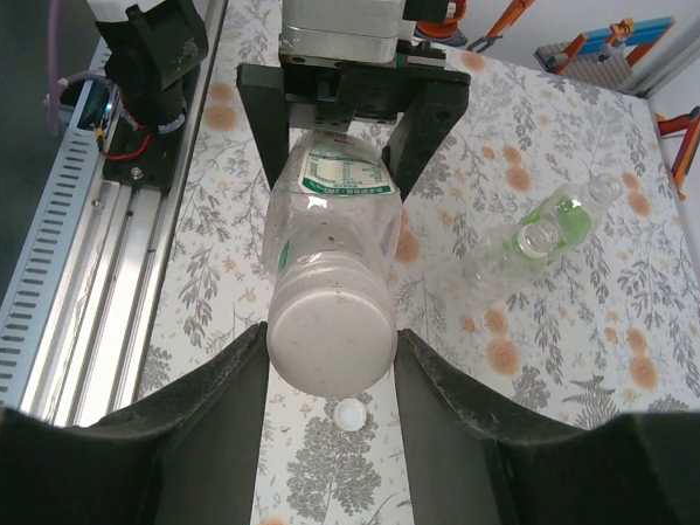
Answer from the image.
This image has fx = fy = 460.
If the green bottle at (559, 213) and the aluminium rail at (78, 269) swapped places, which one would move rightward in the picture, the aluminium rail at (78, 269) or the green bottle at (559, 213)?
the aluminium rail

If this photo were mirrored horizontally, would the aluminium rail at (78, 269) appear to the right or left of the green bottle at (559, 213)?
right

